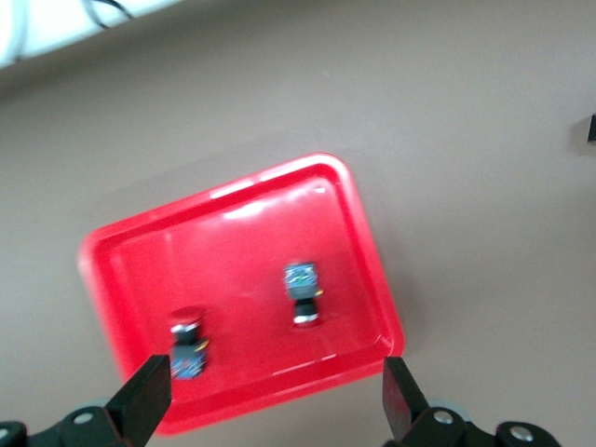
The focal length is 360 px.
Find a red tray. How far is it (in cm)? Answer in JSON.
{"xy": [214, 250], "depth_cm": 44.1}
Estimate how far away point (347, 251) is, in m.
0.435
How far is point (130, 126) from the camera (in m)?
0.438
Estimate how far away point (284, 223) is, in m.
0.436
